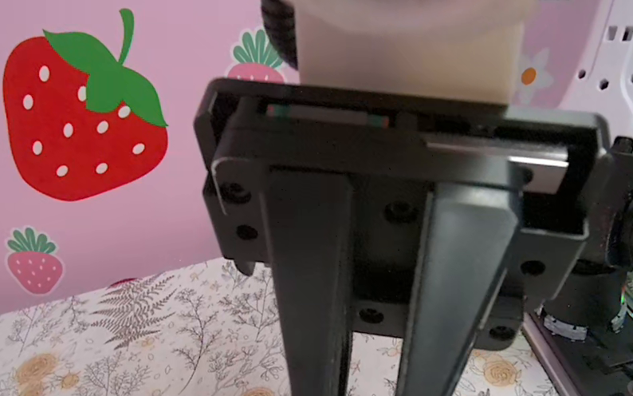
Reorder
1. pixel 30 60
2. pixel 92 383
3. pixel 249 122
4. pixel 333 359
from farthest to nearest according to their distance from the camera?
pixel 30 60, pixel 92 383, pixel 249 122, pixel 333 359

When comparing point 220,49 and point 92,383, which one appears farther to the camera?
point 220,49

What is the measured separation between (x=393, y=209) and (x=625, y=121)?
28.8cm

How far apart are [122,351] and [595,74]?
0.484m

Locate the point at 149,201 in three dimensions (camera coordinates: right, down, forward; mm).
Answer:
(-205, 12, 691)

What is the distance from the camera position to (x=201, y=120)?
0.141 metres

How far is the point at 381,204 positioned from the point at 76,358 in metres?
0.530

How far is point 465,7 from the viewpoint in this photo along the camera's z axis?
0.261 feet

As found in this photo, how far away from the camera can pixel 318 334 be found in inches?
4.32

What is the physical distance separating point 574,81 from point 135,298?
49.7 cm

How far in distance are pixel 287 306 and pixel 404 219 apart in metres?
0.038

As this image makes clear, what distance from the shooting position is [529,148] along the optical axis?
0.133 metres

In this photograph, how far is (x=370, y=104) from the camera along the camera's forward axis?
0.448ft

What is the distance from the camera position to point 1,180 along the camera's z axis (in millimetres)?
666

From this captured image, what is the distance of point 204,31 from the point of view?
0.620m

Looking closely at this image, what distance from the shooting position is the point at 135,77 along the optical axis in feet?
2.075

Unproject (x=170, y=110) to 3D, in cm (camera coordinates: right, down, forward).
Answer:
(-16.3, -8.3, 64.8)

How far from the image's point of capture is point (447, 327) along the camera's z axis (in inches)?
4.22

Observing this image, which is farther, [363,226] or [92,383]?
[92,383]

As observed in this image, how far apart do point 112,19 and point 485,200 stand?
572 millimetres

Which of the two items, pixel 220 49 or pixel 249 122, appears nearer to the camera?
pixel 249 122

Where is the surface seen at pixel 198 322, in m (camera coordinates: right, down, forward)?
(-0.124, 0.127, 0.560)

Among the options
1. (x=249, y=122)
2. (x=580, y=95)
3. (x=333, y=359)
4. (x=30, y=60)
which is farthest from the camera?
(x=30, y=60)
